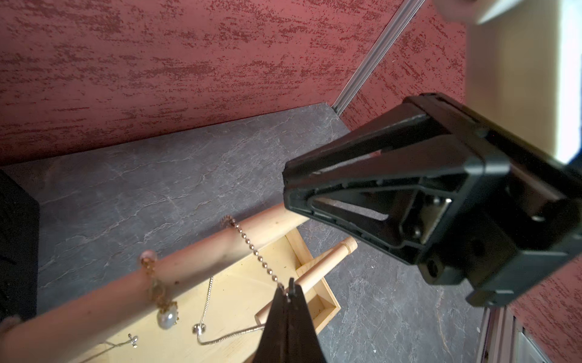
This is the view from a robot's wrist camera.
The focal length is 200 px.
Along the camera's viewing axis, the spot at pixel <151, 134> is 396 millimeters out.
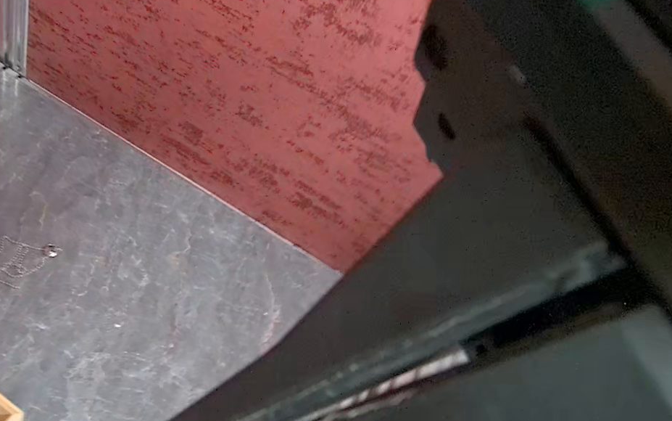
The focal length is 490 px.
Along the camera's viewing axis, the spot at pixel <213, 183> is 790 millimeters out.
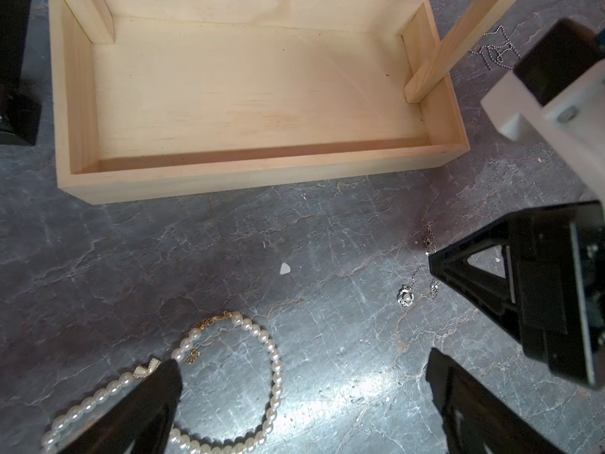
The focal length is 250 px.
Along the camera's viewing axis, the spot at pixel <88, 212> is 179 millimeters out.
